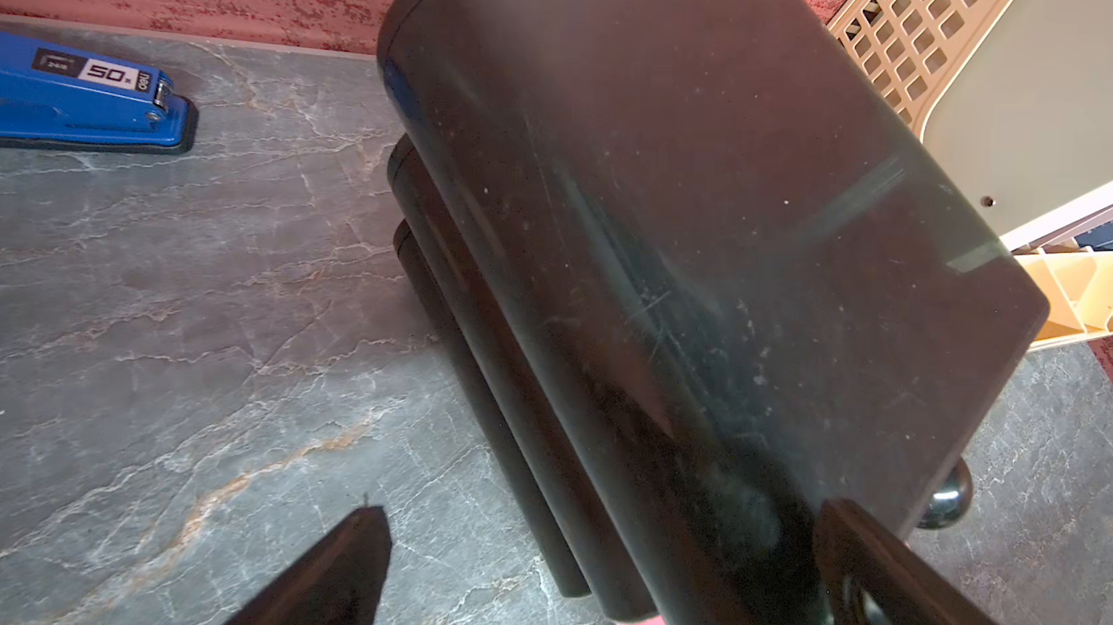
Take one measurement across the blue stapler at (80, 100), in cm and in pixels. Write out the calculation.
Actual size ≈ 5.0 cm
Edge pixels: (78, 149), (83, 51)
Size in pixels = √((83 − 78)² + (149 − 51)²) = 98 px
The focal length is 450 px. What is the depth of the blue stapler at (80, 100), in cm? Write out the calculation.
Distance = focal length × actual size / size in pixels = 450 × 5.0 / 98 = 23.0 cm
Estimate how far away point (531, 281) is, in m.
0.122
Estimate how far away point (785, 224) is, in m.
0.140
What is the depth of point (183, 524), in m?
0.199
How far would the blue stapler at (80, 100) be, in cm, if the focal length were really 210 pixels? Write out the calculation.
Distance = focal length × actual size / size in pixels = 210 × 5.0 / 98 = 10.7 cm
